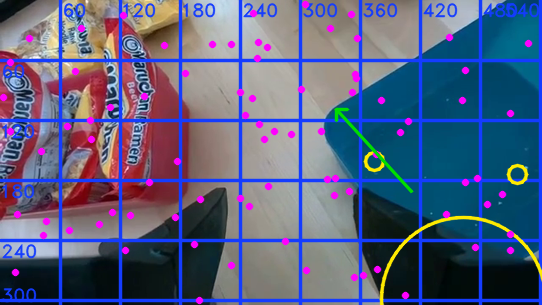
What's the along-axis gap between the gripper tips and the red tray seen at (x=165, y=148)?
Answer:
11.3 centimeters
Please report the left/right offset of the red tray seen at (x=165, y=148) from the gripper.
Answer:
left 9.6 centimeters
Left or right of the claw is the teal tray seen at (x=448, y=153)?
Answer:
right
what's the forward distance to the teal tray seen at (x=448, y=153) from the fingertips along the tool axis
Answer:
11.4 centimeters
